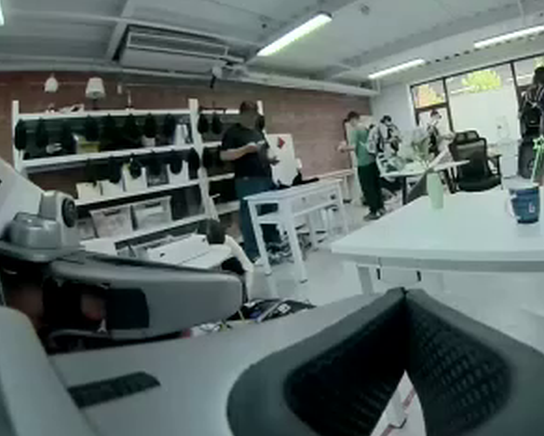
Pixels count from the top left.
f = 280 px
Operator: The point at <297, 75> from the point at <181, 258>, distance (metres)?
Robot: Approx. 5.29 metres
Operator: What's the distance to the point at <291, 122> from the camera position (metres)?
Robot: Approx. 5.59 metres
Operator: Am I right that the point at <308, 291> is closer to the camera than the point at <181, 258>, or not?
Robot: No
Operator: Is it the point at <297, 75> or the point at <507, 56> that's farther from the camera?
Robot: The point at <297, 75>
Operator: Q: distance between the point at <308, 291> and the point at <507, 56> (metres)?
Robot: Approx. 5.62 metres
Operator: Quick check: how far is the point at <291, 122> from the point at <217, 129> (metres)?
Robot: Approx. 1.82 metres
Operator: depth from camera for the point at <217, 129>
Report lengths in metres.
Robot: Approx. 4.36 metres
